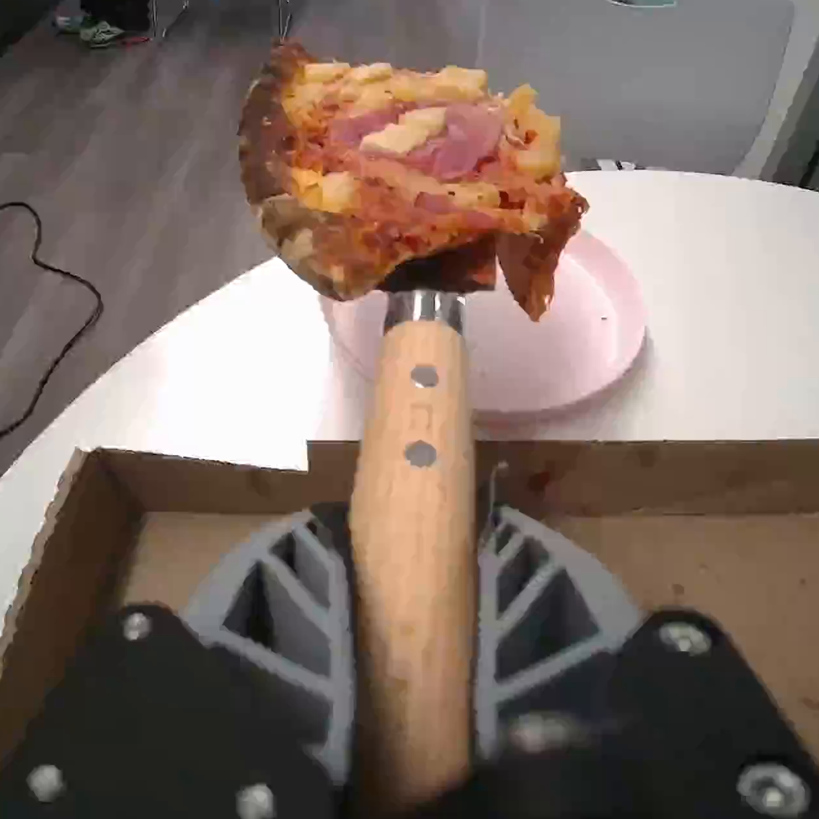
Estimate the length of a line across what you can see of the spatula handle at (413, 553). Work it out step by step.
Real size ≈ 1.9 cm
Endpoints: (353, 554), (475, 552)
Size in the image = √((475 - 353)² + (554 - 552)²) = 122 px
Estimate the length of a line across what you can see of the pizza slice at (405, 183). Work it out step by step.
Real size ≈ 12.3 cm
Endpoints: (240, 159), (584, 210)
Size in the image = √((584 - 240)² + (210 - 159)²) = 348 px
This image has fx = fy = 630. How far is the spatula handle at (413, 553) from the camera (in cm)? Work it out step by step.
Depth = focal length × real size / size in the image = 630 × 1.9 / 122 = 9.8 cm
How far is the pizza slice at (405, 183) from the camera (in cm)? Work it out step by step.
Depth = focal length × real size / size in the image = 630 × 12.3 / 348 = 22.3 cm
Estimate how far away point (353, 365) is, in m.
0.330
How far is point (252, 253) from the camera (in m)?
1.598
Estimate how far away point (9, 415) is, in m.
1.188
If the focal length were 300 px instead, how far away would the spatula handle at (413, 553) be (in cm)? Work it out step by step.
Depth = focal length × real size / size in the image = 300 × 1.9 / 122 = 4.7 cm
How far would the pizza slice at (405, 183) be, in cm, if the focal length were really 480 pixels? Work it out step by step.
Depth = focal length × real size / size in the image = 480 × 12.3 / 348 = 17.0 cm
